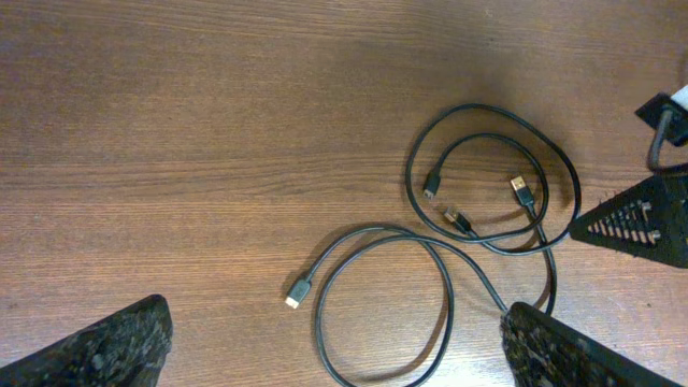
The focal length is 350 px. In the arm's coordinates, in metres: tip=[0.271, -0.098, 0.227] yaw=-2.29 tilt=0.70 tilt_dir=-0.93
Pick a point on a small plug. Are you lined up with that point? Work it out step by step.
Small plug: at (299, 289)
Going straight down, the gripper lands at: (298, 287)
Gap right in the picture ≈ 0.001 m
Gap up in the picture ≈ -0.002 m
Picture right, in the arm's axes = (cos(yaw), sin(yaw)) = (cos(-2.29), sin(-2.29)) = (-0.659, -0.752)
Picture up, in the arm's axes = (-sin(yaw), cos(yaw)) = (0.752, -0.659)
Move = gap right * picture right + gap up * picture up = 0.001 * (-0.659, -0.752) + (-0.002) * (0.752, -0.659) = (-0.002, 0.001) m
New position = tip + move = (0.271, -0.098) + (-0.002, 0.001) = (0.269, -0.097) m
Distance to move = sqrt((-0.002)^2 + 0.001^2) = 0.002 m
Lined up (within 0.02 m)? 0.002 < 0.02, so yes
